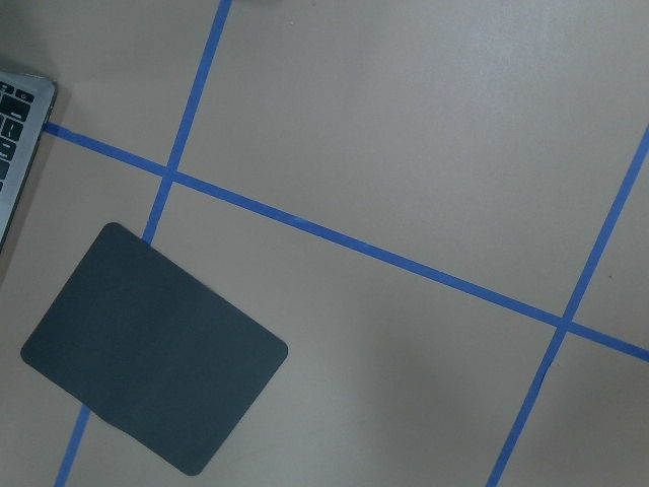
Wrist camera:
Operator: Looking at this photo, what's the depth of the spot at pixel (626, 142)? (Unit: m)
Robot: Around 0.423 m.
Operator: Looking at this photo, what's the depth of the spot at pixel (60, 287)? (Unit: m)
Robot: Around 0.443 m.
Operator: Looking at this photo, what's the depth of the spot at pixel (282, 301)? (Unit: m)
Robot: Around 0.442 m.
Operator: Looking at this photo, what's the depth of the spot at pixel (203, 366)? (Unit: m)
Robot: Around 0.449 m.
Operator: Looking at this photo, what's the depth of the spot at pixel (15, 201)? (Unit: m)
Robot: Around 0.429 m.
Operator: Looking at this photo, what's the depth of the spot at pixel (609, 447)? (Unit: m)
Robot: Around 0.453 m.
